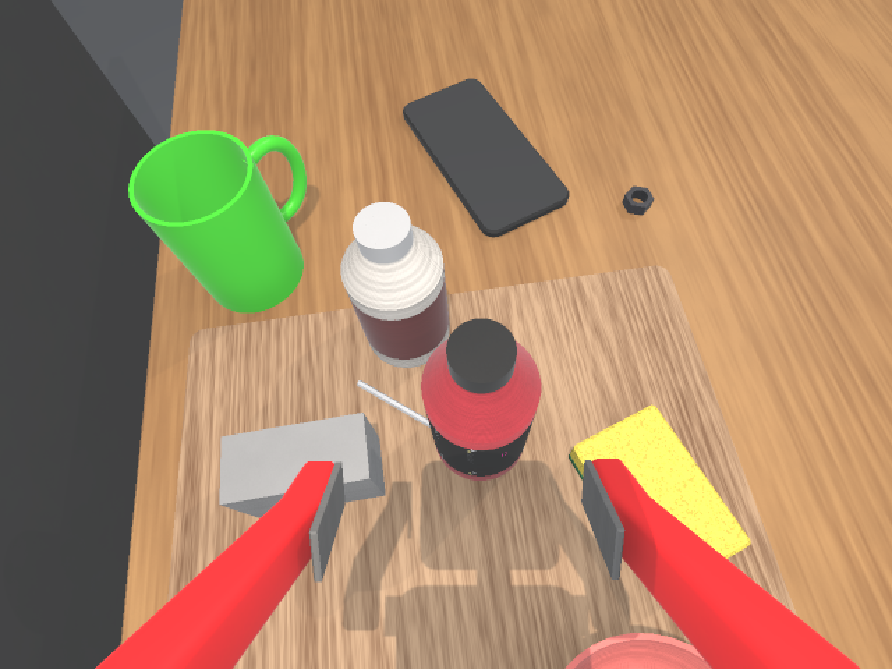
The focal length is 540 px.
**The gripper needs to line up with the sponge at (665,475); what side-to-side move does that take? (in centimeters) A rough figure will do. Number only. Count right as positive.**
+12

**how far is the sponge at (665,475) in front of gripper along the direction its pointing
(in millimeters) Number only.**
142

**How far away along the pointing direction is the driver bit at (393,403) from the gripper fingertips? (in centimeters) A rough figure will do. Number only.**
20

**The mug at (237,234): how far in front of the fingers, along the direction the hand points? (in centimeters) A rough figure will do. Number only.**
20

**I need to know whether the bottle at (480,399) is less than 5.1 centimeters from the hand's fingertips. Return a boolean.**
False

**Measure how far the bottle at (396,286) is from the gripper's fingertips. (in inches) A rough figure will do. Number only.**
6

